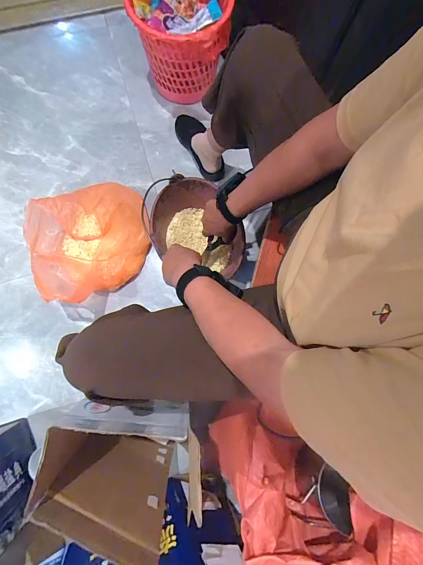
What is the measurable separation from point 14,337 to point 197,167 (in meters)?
0.734

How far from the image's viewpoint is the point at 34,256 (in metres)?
0.746

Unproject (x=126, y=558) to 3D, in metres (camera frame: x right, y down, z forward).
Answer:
(-0.116, 0.378, 0.404)

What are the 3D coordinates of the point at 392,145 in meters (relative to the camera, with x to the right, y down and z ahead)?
(0.166, -0.127, 0.254)

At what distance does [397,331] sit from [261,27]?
50.8cm

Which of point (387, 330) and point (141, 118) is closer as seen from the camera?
point (387, 330)

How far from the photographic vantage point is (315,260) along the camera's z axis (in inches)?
13.02

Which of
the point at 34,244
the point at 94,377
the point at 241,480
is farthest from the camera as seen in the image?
the point at 34,244

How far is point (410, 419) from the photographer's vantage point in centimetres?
15.4

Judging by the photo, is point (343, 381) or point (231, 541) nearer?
point (343, 381)

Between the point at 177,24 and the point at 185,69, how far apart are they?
12.6 centimetres

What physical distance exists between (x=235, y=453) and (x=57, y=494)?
0.984 feet

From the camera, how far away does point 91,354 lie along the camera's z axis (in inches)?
13.50

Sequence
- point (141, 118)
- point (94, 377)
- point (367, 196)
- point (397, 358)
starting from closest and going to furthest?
1. point (397, 358)
2. point (367, 196)
3. point (94, 377)
4. point (141, 118)

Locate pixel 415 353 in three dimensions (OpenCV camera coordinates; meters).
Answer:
(0.116, 0.039, 0.161)

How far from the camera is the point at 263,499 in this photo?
475 mm

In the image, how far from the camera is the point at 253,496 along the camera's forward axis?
0.494m

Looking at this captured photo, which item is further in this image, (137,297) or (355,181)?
(137,297)

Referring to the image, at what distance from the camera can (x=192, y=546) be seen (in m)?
0.496

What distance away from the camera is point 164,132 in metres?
0.917

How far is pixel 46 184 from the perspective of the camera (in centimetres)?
87.5

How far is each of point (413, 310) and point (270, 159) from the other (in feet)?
1.145

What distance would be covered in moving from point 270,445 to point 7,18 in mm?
1490
